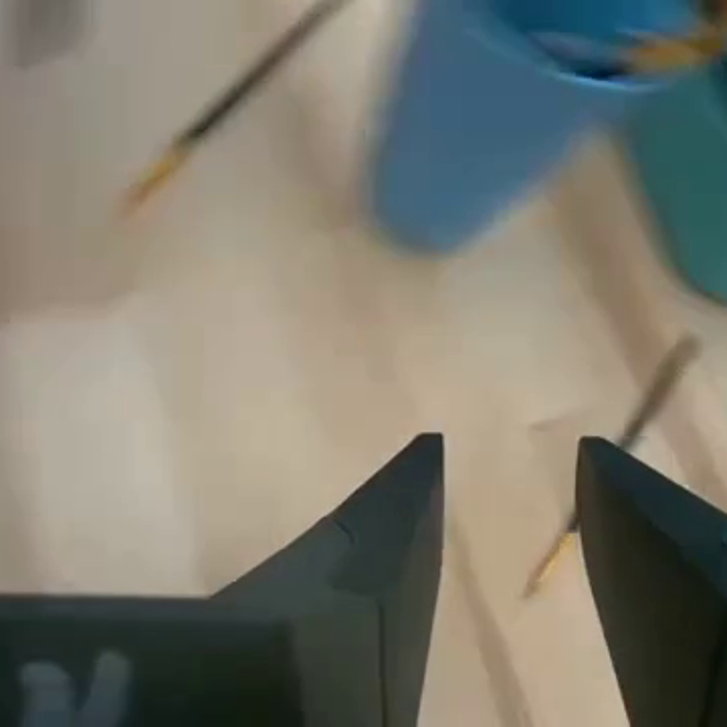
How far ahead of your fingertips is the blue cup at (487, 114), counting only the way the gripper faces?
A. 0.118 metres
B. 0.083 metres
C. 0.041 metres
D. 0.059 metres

A

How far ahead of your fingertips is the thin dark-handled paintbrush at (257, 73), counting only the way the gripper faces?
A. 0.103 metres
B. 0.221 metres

B

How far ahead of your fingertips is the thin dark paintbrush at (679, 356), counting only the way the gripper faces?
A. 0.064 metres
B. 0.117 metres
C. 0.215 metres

C

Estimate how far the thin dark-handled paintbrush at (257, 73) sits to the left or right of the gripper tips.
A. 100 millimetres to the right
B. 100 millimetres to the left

B

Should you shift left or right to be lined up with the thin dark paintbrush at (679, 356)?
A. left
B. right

B

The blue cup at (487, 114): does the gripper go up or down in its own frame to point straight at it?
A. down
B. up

B

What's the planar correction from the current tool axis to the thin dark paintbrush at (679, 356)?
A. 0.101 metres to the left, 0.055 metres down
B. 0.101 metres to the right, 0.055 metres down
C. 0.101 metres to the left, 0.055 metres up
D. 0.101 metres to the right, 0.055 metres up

B

